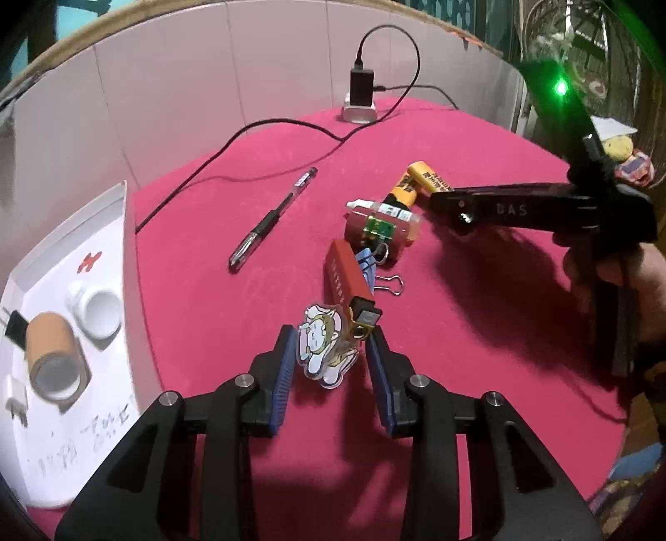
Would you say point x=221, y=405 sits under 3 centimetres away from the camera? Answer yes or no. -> no
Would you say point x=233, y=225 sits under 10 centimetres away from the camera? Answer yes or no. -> no
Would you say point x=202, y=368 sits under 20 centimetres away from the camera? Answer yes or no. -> yes
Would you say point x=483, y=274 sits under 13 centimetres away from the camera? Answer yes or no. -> no
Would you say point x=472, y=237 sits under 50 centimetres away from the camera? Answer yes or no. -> yes
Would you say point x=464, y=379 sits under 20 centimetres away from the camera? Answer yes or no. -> yes
